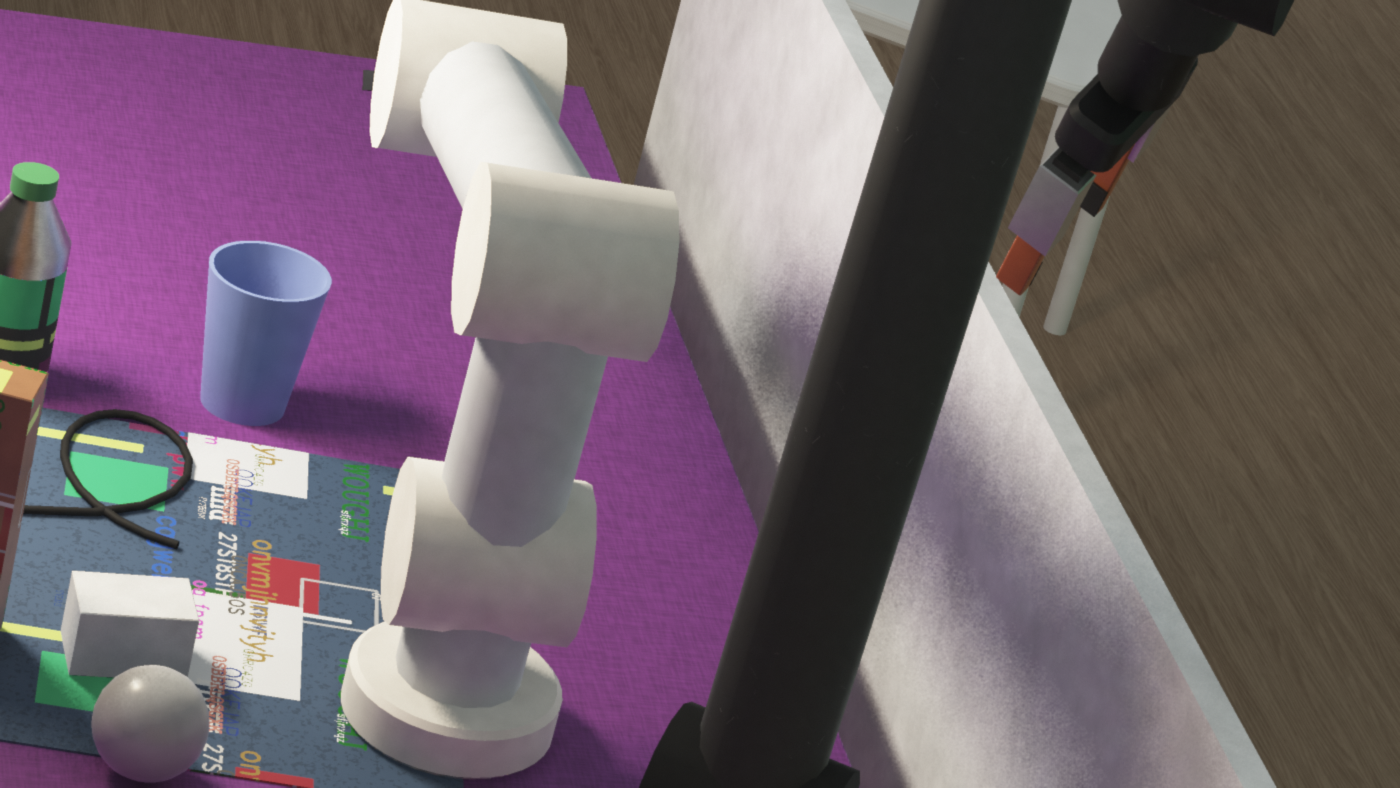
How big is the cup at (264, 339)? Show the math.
True size ≈ 12.3 cm
Opposite edges: (259, 425), (271, 243)
Size in the image = √((271 − 259)² + (425 − 243)²) = 182 px
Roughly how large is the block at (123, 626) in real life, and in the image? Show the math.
True size ≈ 8.0 cm
Opposite edges: (62, 622), (196, 631)
Size in the image = √((196 − 62)² + (631 − 622)²) = 134 px
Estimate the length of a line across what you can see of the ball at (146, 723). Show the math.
True size ≈ 6.5 cm
Opposite edges: (92, 723), (208, 723)
Size in the image = 208 − 92 = 116 px
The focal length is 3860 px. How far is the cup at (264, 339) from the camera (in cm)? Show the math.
Distance from the camera = focal length × true size / size in the image = 3860 × 12.3 / 182 = 260.9 cm
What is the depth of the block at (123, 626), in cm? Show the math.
Distance from the camera = focal length × true size / size in the image = 3860 × 8.0 / 134 = 230.4 cm
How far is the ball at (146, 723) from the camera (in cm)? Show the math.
Distance from the camera = focal length × true size / size in the image = 3860 × 6.5 / 116 = 216.3 cm
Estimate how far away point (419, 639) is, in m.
2.282
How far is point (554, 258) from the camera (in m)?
2.129
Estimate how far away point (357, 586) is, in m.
2.445
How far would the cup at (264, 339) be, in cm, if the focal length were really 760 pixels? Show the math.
Distance from the camera = focal length × true size / size in the image = 760 × 12.3 / 182 = 51.4 cm
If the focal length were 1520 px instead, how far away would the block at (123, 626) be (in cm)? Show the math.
Distance from the camera = focal length × true size / size in the image = 1520 × 8.0 / 134 = 90.7 cm
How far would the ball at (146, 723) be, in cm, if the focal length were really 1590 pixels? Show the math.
Distance from the camera = focal length × true size / size in the image = 1590 × 6.5 / 116 = 89.1 cm
